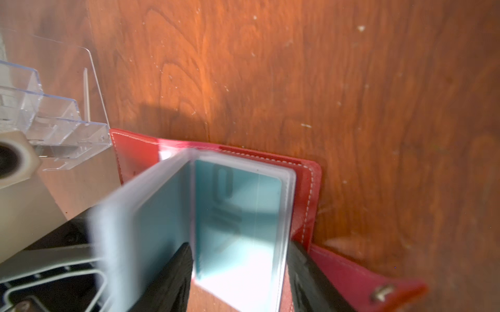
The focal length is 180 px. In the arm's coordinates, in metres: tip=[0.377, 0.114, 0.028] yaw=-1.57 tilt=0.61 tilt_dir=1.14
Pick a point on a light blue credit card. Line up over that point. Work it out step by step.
Light blue credit card: pixel (237, 210)
Going straight down, the gripper lands at: (246, 240)
Error right in the image ≈ -0.006 m
Error up in the image ≈ 0.016 m
Image right, in the arm's axes = (cos(yaw), sin(yaw)) = (cos(-1.57), sin(-1.57)) = (0.001, -1.000)
Image up, in the arm's axes = (-sin(yaw), cos(yaw)) = (1.000, 0.001)
Move = error right · image right + error up · image up = -0.006 · (0.001, -1.000) + 0.016 · (1.000, 0.001) = (0.016, 0.006) m
Target = tip + move = (0.377, 0.114) + (0.016, 0.006) = (0.393, 0.120) m
Length of the move = √(0.016² + 0.006²) = 0.017 m
Lined up to begin with (within 0.02 m)? 0.017 < 0.02, so yes
